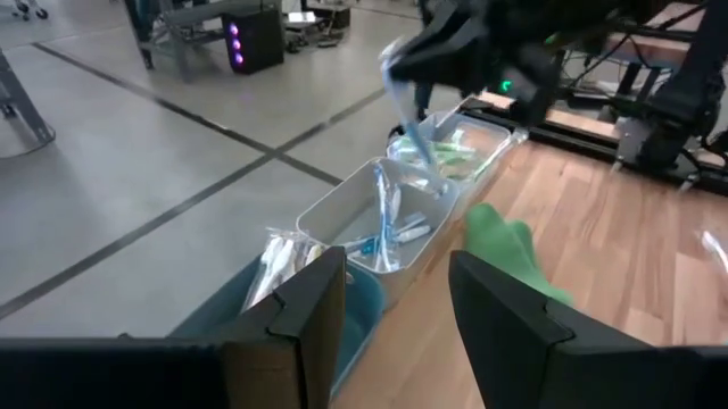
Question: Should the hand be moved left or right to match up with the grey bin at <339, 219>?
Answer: Should be left.

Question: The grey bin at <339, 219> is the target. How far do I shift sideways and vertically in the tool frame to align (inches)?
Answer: Move the gripper 1.9in to the left and 5.2in down.

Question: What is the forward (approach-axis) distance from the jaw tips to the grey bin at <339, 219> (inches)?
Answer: Estimated 14.7in.

